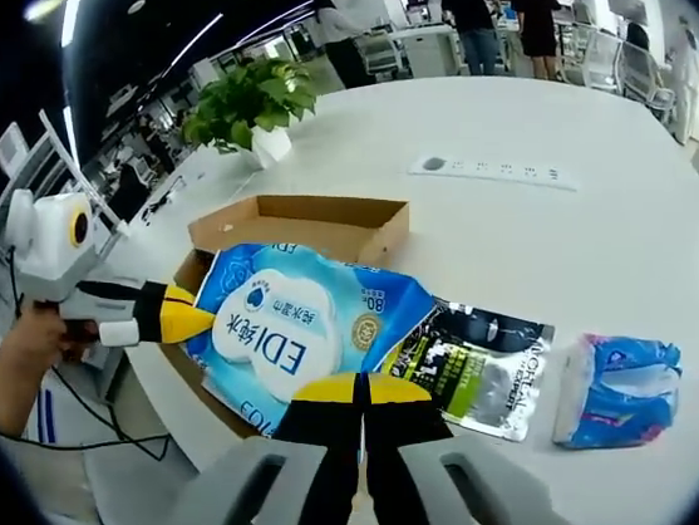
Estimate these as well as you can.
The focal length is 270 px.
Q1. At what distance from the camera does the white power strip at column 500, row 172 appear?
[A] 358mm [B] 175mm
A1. A

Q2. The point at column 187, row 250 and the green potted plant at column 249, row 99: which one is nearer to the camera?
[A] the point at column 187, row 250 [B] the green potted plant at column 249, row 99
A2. B

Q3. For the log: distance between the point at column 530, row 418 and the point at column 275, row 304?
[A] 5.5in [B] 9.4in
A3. B

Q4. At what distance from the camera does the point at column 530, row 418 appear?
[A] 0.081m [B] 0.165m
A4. B

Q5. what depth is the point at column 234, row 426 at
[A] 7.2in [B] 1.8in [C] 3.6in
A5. A

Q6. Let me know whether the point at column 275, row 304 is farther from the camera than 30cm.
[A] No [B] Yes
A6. A

